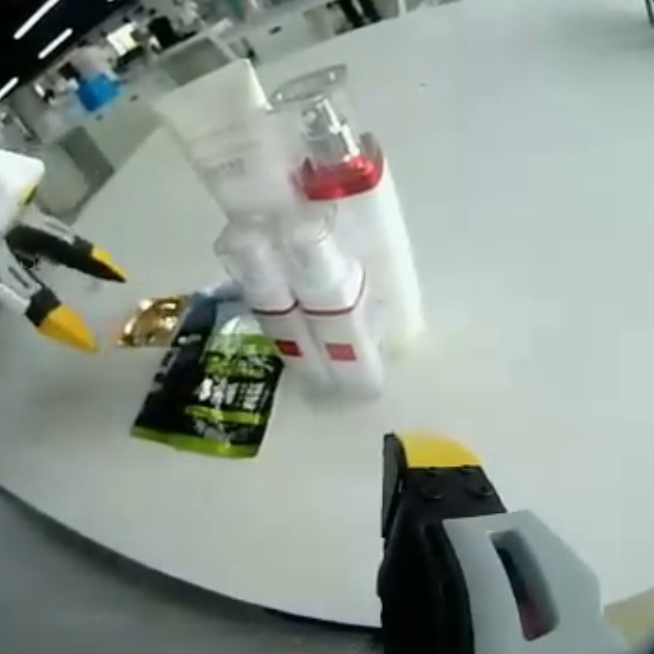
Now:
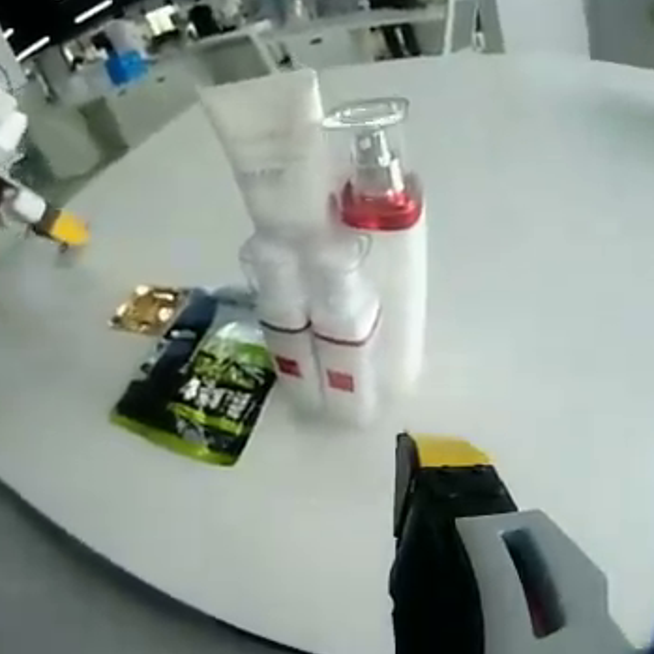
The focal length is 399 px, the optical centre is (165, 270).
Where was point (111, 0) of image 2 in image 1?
[71, 30]
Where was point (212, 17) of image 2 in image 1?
[171, 27]
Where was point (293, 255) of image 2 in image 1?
[267, 239]
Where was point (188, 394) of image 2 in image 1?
[202, 395]
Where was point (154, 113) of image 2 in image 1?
[133, 131]
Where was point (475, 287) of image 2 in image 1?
[465, 235]
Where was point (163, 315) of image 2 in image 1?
[169, 324]
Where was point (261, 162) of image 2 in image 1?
[219, 156]
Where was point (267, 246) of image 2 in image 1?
[241, 235]
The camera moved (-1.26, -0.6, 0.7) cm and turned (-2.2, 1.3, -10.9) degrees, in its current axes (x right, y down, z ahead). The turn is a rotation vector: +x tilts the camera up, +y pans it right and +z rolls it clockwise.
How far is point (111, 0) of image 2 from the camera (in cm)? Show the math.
Same point in image 1: (71, 30)
Lens distortion: too large to triangulate
Depth by eye ≈ 398.8 cm
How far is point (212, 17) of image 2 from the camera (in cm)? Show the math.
Same point in image 1: (171, 27)
Lens distortion: too large to triangulate
Depth by eye ≈ 390.6 cm
